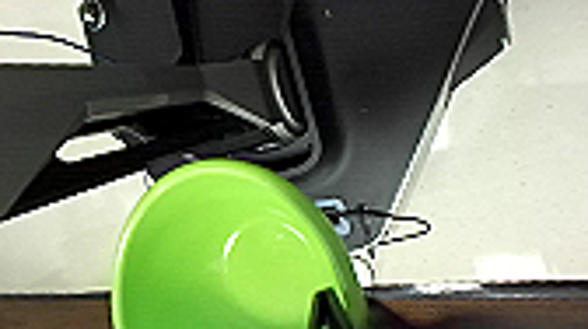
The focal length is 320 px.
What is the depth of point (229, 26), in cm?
50.5
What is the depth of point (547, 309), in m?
0.658
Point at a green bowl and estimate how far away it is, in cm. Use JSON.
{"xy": [232, 257], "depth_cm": 18.8}
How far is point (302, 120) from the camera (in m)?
0.386
